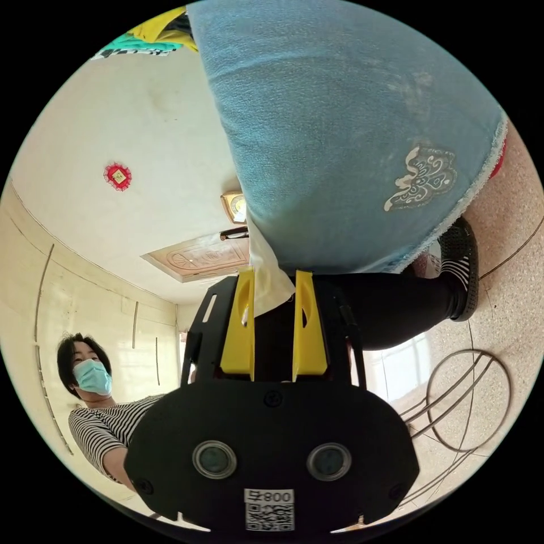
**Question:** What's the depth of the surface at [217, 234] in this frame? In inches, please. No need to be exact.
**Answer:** 67 in

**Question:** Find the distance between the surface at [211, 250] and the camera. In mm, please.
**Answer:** 1963 mm

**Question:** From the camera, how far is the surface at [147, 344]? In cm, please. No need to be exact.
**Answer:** 234 cm

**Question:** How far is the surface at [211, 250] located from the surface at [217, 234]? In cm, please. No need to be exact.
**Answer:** 35 cm

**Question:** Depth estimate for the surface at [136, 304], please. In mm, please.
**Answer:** 2287 mm

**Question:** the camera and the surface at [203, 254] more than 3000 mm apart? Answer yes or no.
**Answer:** No

